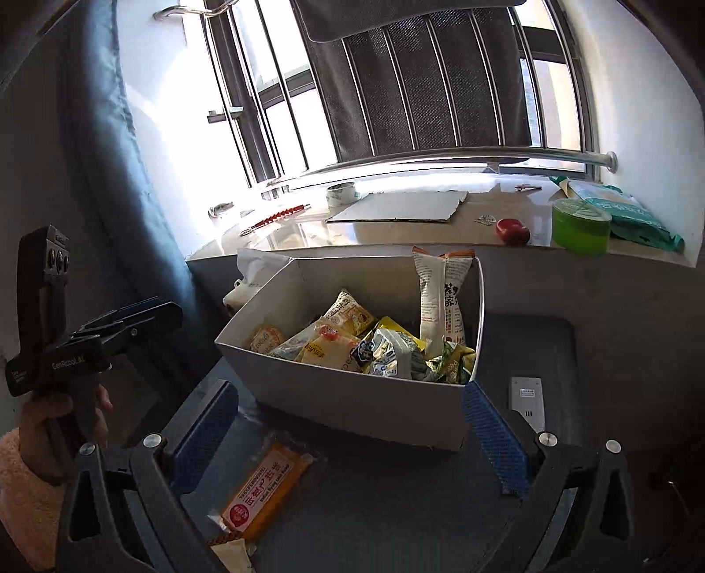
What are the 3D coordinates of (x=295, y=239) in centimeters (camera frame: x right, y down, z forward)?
(-10.7, -13.3, 54.3)

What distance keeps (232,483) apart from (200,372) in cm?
57.0

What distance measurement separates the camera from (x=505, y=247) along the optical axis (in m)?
0.333

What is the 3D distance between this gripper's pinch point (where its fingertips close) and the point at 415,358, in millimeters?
154

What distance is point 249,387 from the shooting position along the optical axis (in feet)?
1.135

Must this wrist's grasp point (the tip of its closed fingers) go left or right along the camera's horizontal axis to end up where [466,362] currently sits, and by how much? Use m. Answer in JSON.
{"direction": "right", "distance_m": 0.114}

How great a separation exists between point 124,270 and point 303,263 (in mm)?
544

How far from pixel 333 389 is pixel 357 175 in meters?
0.784

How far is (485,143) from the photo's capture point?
23.05 inches

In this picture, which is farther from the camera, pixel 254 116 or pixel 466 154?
pixel 254 116

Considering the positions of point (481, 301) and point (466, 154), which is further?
point (466, 154)

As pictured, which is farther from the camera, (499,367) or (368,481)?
(499,367)

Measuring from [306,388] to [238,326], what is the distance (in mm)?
138

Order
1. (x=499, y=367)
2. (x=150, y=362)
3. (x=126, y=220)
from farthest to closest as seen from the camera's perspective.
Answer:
(x=150, y=362)
(x=126, y=220)
(x=499, y=367)

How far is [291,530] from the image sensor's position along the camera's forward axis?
205 mm

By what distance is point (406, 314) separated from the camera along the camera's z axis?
1.345ft

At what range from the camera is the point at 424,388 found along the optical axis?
7.61 inches

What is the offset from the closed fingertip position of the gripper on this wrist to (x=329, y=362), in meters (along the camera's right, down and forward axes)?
(-0.021, 0.028, 0.168)

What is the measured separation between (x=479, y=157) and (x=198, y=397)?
877 millimetres

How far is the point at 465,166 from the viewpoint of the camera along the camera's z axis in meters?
0.724

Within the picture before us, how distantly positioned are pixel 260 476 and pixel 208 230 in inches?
30.21

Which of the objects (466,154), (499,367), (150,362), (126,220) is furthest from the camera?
(150,362)

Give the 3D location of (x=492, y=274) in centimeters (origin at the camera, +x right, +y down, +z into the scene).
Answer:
(21.8, -4.5, 36.6)

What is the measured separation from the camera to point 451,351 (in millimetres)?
253

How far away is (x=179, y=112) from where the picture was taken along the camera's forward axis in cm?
57.8

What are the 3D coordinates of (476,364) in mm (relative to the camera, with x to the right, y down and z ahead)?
(100, 47, 190)

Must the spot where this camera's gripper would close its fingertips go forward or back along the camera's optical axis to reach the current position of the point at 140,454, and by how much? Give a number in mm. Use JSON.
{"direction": "back", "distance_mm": 75}
